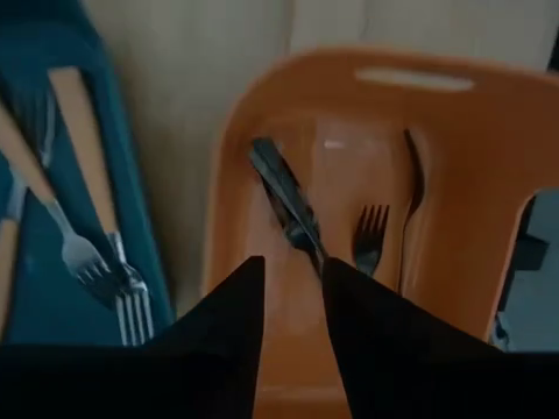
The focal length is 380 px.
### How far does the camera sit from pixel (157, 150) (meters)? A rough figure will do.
0.26 meters

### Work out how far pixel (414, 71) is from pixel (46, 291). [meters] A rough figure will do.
0.28 meters

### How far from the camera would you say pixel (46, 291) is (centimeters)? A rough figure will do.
27 centimeters

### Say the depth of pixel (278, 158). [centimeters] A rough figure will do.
27 centimeters

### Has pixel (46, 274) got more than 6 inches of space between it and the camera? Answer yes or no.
yes

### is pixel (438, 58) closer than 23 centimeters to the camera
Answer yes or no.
yes

